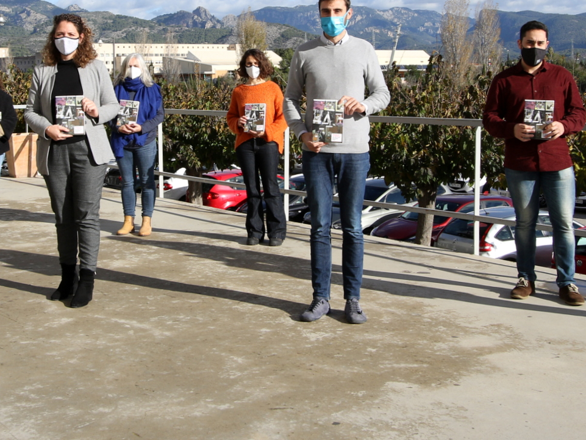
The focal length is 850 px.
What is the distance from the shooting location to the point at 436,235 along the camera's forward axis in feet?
46.2

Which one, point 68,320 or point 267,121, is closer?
point 68,320

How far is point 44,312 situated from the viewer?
514 centimetres

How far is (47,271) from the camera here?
20.8 feet

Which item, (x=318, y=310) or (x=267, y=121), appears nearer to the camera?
(x=318, y=310)

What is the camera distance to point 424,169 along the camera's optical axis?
12286 millimetres

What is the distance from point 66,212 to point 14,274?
1111mm

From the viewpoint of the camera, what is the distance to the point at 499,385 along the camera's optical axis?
154 inches

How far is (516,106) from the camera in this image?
5.43 meters

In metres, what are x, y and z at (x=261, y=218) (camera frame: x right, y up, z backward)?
(-0.28, 0.01, -7.46)

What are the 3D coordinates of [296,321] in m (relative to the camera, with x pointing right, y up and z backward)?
(0.02, -0.59, -4.95)

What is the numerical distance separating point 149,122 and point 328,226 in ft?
10.6

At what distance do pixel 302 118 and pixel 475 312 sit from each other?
158cm

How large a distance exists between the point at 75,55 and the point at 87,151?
620mm

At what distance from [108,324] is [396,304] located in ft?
5.86

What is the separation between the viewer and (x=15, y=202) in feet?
32.7

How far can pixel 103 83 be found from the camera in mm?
5460

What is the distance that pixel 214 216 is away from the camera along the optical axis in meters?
9.11

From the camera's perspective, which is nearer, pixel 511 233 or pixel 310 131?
pixel 310 131

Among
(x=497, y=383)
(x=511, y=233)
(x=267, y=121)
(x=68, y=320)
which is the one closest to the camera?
(x=497, y=383)

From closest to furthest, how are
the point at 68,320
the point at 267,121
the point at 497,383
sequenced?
the point at 497,383, the point at 68,320, the point at 267,121

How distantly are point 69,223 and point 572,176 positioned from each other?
320 centimetres

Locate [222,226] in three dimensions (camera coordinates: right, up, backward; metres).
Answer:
(-0.70, -0.06, -8.45)
